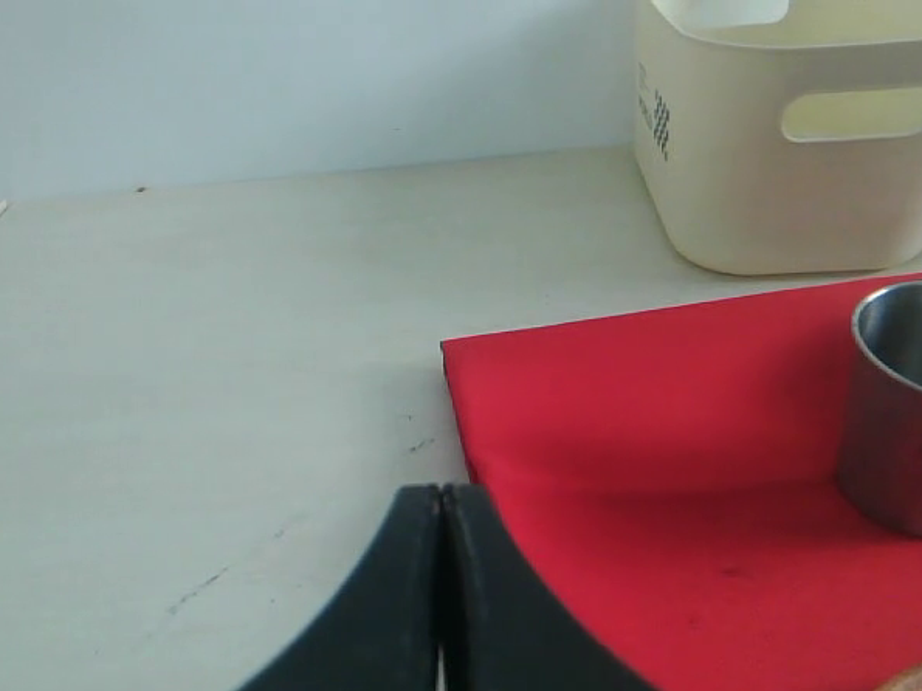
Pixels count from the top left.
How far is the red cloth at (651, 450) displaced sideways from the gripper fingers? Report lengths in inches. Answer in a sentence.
To line the gripper up with the red cloth at (651, 450), it needs to move 3.8 in right.

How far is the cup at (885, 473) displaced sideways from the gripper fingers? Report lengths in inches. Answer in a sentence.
To line the gripper up with the cup at (885, 473), it needs to move 6.8 in right.

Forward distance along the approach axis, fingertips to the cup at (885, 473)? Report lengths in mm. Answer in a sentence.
Ignoring sideways offset, the cup at (885, 473) is ahead of the fingertips along the approach axis by 160 mm.

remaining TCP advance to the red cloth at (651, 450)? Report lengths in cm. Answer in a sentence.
Along the tool axis, the red cloth at (651, 450) sits beyond the tool tip by 20.8 cm.

